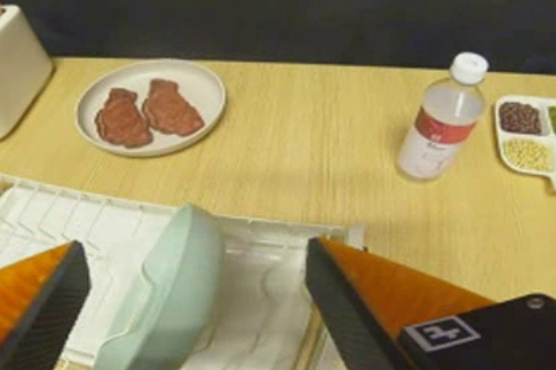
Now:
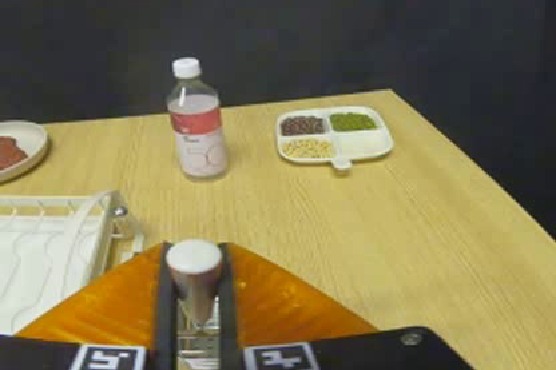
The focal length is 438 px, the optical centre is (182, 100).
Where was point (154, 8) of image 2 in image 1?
out of view
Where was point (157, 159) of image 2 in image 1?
[360, 139]
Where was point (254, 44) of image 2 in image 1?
[476, 0]
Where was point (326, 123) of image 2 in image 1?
[544, 120]
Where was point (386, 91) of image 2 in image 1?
out of view
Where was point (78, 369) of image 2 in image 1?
on the gripper
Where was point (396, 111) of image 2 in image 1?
out of view
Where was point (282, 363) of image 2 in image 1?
on the gripper
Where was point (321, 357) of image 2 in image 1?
on the gripper
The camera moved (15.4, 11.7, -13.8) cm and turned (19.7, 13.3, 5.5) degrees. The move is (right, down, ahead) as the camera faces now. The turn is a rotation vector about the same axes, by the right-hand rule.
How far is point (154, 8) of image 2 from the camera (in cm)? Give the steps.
Match in image 1: out of view, so can't triangulate
Estimated depth ≈ 74.6 cm
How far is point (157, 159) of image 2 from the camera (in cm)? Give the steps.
Match in image 1: (360, 139)
Lens distortion: too large to triangulate
Estimated depth ≈ 64.0 cm
